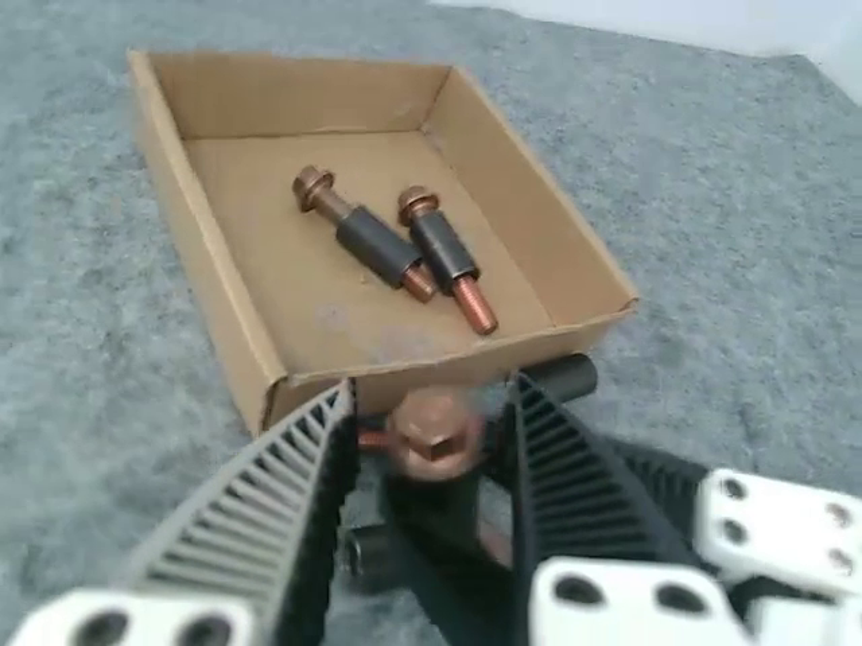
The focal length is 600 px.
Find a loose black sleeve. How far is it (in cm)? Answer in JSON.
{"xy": [563, 378], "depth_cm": 22.2}
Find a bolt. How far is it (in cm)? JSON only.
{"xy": [434, 439], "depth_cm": 12.1}
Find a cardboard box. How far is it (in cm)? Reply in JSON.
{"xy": [204, 256], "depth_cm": 18.2}
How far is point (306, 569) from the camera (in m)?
0.085
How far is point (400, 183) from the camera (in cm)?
27.9
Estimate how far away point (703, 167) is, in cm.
38.9
